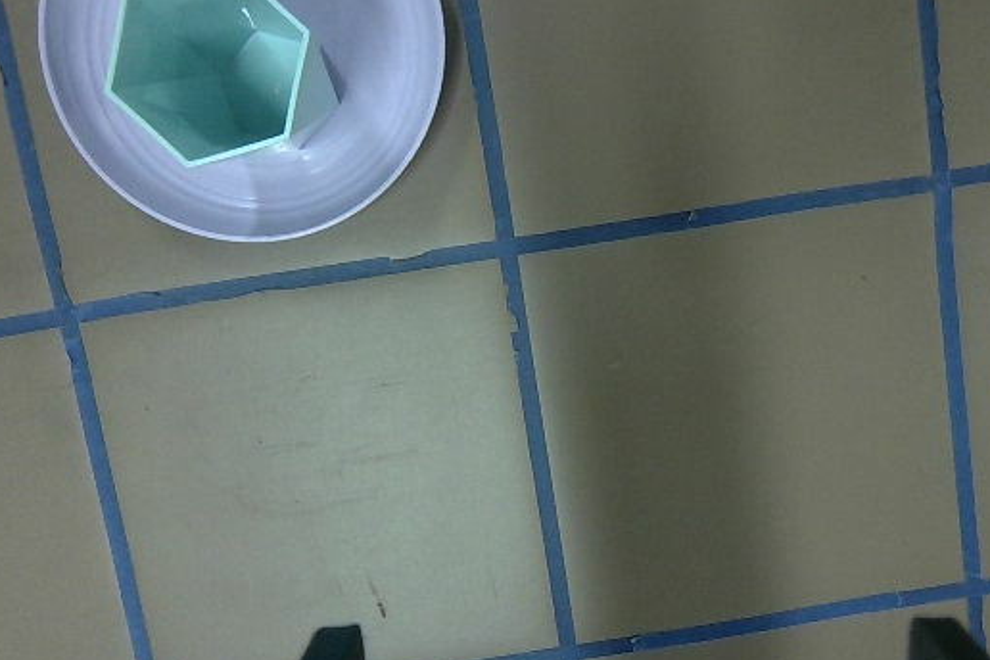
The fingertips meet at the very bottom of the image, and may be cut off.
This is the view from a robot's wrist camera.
Please estimate the fingertips' distance from the plate at pixel (365,127).
14.5 in
